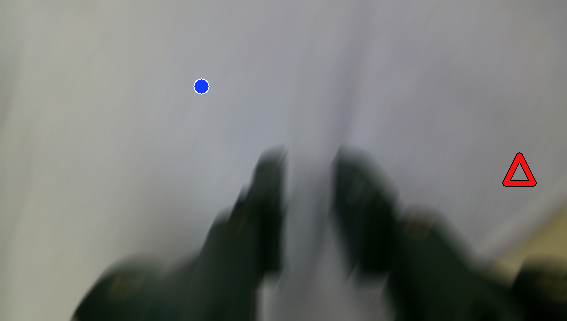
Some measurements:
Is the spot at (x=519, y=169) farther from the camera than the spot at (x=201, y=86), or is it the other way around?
Farther: the spot at (x=201, y=86)
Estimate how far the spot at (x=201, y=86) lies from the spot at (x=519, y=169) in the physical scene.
Somewhere around 16.5 centimetres.
